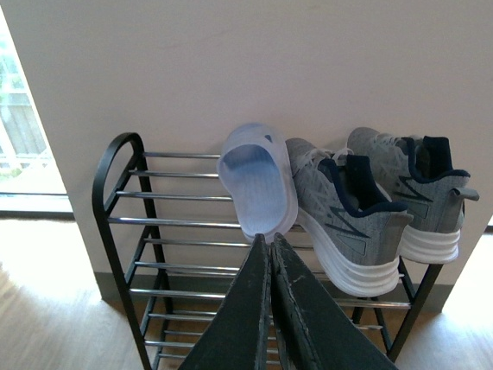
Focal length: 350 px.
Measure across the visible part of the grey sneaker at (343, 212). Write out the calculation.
Real span ≈ 9.6 cm
Opposite edges: (309, 232), (381, 191)
Span in the image = √((381 − 309)² + (232 − 191)²) = 83 px
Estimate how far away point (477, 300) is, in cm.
94.2
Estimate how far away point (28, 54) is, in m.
0.54
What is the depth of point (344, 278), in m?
0.36
